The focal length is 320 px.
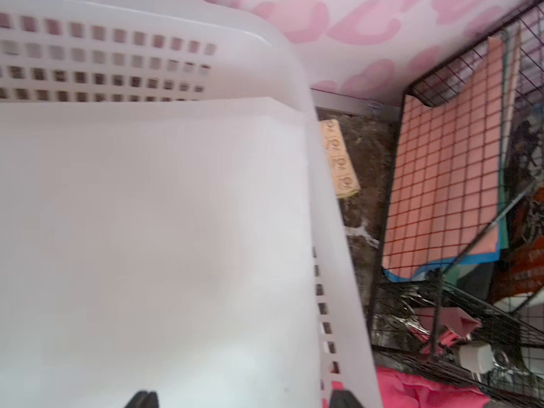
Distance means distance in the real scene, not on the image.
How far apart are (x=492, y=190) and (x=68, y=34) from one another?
0.303 m

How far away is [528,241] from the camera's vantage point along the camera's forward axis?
327 mm

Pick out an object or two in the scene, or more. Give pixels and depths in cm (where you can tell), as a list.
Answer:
- basket (19,63): 15.7 cm
- raincoat (114,246)

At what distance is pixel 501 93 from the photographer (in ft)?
1.002

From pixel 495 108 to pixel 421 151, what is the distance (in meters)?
0.071

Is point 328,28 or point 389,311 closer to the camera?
point 328,28

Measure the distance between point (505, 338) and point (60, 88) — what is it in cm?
47.6

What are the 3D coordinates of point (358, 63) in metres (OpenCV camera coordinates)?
(0.086, -0.132, 0.344)

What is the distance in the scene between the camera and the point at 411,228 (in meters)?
0.323

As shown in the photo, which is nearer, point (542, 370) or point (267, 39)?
point (267, 39)

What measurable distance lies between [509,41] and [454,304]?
231mm

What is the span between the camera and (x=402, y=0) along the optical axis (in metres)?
0.281

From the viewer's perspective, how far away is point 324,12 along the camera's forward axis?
0.274 meters

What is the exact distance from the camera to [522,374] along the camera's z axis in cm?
41.1

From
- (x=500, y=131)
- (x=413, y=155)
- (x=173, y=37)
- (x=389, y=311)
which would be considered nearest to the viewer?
(x=173, y=37)

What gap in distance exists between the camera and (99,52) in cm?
16.6

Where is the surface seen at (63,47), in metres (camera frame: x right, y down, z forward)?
(-0.104, -0.073, 0.156)

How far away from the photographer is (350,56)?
13.04 inches
